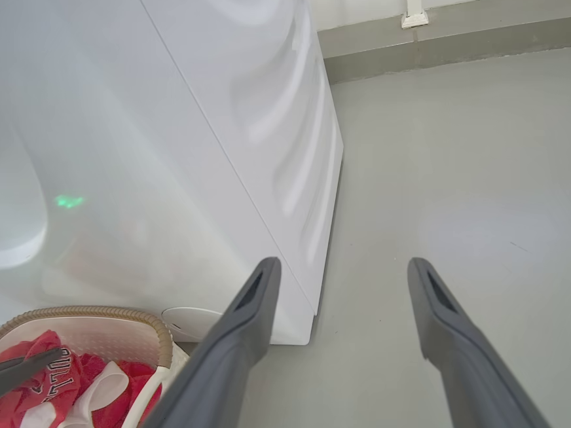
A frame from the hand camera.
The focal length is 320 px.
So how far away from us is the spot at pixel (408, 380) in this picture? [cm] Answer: 39.6 cm
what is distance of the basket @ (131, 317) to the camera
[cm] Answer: 40.8 cm
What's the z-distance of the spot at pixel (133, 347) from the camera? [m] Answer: 0.434 m
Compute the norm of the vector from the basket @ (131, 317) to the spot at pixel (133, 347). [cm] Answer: 5.6 cm
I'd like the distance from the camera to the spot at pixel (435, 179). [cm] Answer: 62.5 cm
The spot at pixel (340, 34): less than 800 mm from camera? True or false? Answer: false
